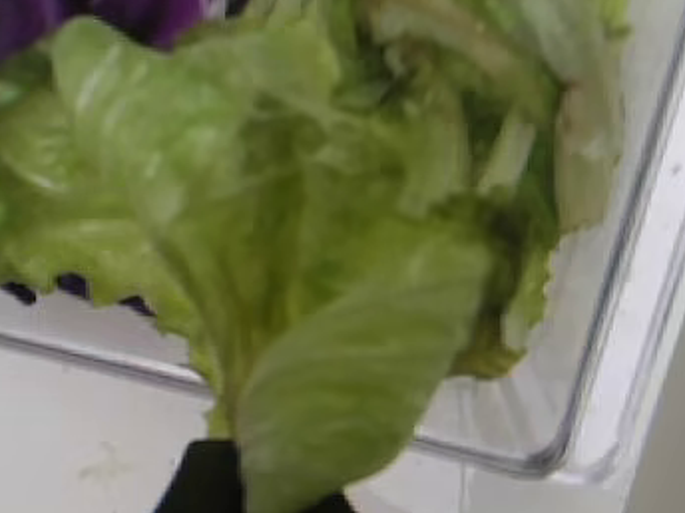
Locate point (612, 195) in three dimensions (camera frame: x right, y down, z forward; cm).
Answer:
(5.8, -1.3, 21.5)

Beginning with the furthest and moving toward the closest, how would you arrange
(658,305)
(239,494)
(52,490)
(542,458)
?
1. (52,490)
2. (658,305)
3. (542,458)
4. (239,494)

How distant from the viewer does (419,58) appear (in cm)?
21.3

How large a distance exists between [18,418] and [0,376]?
0.013 m

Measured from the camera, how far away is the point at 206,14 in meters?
0.214

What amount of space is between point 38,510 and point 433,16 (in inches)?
6.85

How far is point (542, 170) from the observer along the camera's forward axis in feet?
0.701

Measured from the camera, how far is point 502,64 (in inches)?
8.30

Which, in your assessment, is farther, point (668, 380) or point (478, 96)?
point (668, 380)

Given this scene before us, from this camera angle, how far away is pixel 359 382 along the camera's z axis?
4.04 inches

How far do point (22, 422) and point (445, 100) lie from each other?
148 mm

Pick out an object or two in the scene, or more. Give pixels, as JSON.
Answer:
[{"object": "lettuce", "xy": [253, 223]}]

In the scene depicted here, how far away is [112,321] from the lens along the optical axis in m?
0.258

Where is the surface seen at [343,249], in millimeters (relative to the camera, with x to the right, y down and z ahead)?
(0, -1, 103)

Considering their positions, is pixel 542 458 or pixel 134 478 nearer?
pixel 542 458

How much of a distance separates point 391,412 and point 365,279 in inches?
0.57

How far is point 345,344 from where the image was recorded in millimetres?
102

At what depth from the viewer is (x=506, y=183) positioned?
215 millimetres
